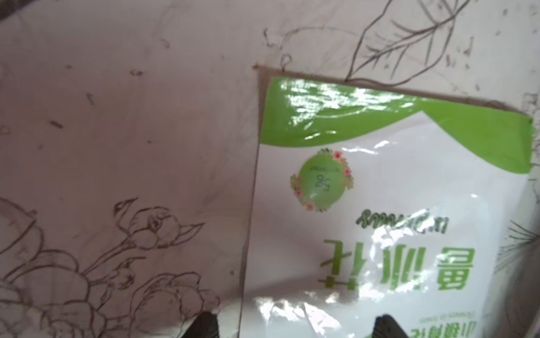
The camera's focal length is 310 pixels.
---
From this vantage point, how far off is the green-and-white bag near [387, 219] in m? Looks like 0.107 m.
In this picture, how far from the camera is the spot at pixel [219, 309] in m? I'd estimate 0.110 m.
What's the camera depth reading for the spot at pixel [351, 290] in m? 0.111 m, roughly.
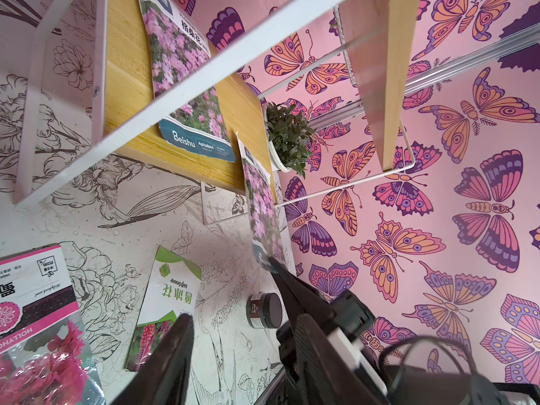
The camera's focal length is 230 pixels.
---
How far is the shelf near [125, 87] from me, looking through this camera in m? I'd estimate 0.159 m.
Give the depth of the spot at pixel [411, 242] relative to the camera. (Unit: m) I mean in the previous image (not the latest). It's about 0.110 m away.
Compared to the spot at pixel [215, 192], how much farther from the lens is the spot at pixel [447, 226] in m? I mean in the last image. Looks like 0.213 m.
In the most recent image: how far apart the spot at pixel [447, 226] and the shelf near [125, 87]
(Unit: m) Around 0.851 m.
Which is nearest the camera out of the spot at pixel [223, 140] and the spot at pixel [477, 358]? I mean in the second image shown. Should be the spot at pixel [223, 140].
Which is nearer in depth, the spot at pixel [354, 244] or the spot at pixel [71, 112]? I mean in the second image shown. The spot at pixel [71, 112] is closer to the camera.
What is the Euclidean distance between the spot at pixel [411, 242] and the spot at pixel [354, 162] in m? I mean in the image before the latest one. approx 0.038 m
